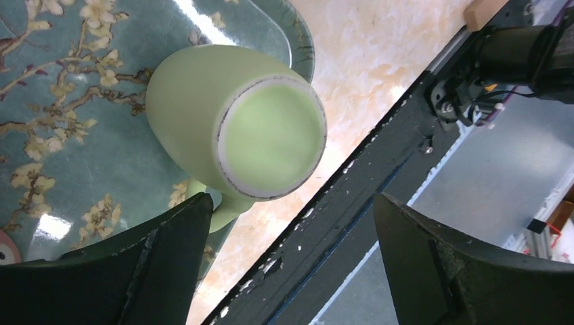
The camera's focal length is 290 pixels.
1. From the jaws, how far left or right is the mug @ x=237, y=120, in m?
left by 0.021
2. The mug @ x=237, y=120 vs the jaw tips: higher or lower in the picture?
higher
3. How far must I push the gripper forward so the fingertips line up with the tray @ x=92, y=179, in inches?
1.2
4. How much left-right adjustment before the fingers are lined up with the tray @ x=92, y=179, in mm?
left by 128
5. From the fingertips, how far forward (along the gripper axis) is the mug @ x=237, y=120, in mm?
5
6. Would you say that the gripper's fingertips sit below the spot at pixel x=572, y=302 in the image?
no
